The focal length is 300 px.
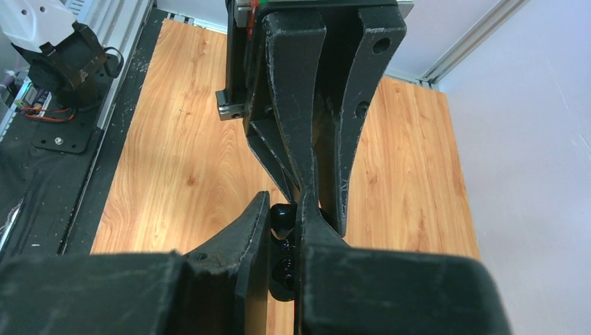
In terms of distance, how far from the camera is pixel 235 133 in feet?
1.836

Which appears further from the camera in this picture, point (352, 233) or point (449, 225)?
point (449, 225)

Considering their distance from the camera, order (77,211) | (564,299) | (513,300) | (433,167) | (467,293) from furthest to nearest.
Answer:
(433,167) > (513,300) > (564,299) > (77,211) > (467,293)

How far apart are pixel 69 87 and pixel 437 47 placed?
2.590ft

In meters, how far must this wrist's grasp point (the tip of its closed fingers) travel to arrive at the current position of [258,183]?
0.389

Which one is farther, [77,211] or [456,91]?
[456,91]

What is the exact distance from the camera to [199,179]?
50.6cm

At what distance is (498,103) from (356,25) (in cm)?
67.3

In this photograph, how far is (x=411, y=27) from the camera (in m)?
0.715

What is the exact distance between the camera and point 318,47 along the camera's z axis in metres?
0.112

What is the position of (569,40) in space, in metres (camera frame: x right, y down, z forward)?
(0.490, -0.222, 0.526)

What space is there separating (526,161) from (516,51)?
23.8 cm

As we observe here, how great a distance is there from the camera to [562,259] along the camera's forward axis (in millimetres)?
479

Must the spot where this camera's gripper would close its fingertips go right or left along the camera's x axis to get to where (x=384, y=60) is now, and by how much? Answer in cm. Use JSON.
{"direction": "right", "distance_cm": 4.5}

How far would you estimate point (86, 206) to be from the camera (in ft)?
1.450

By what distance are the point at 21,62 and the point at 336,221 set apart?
609 millimetres

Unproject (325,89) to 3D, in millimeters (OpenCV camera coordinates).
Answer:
(16, -38, 150)

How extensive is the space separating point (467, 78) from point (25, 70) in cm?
90.9

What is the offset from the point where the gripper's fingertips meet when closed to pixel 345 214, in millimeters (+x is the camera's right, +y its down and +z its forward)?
(36, 10, 20)

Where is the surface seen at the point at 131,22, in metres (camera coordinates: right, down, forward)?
(-0.320, -0.284, 0.589)

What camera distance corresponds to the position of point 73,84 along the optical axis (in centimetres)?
39.7

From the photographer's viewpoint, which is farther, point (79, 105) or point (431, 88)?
point (431, 88)

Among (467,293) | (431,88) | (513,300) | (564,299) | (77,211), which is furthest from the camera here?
(431,88)

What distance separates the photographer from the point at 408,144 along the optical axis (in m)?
0.682

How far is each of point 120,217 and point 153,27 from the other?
39.7cm

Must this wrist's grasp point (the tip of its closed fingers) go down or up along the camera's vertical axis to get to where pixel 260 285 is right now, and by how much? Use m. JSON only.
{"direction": "down", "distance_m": 0.023}

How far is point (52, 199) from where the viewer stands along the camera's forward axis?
0.428m
